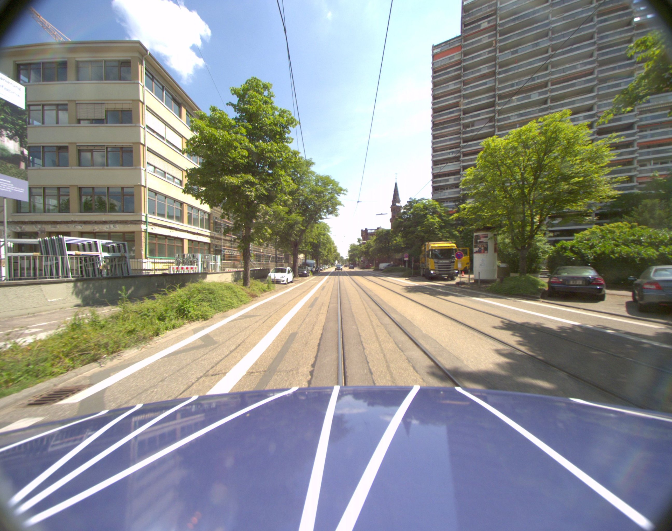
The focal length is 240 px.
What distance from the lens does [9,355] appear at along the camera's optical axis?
412 centimetres

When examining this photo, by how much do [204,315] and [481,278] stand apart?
18.3 metres

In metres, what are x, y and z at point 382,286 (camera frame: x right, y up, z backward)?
(3.49, -1.42, -18.12)

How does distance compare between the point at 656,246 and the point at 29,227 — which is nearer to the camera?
the point at 656,246

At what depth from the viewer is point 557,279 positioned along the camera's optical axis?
33.4 feet

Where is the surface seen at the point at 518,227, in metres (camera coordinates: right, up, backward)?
(12.55, 2.82, -16.34)

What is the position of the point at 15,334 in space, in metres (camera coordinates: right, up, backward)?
(-7.62, -1.57, -5.59)

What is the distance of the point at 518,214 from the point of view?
46.9ft

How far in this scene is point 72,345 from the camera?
4021 millimetres

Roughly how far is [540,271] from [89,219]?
40.5 metres

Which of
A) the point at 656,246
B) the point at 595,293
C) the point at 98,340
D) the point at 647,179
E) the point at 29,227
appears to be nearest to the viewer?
the point at 98,340

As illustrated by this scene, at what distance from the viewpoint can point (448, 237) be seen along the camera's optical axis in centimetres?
3063

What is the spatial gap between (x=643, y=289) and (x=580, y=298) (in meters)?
2.75

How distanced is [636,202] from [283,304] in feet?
170

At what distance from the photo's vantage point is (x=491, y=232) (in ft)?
52.3

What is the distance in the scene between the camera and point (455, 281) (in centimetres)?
2251

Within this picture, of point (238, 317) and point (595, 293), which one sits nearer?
point (238, 317)

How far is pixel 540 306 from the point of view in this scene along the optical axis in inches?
381

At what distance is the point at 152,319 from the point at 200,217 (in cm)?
3220

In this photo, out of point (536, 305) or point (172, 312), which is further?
point (536, 305)

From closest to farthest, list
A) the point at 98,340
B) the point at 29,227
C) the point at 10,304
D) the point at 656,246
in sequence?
the point at 98,340 → the point at 10,304 → the point at 656,246 → the point at 29,227

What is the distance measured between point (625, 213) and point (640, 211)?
952cm

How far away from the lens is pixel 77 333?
4666 millimetres
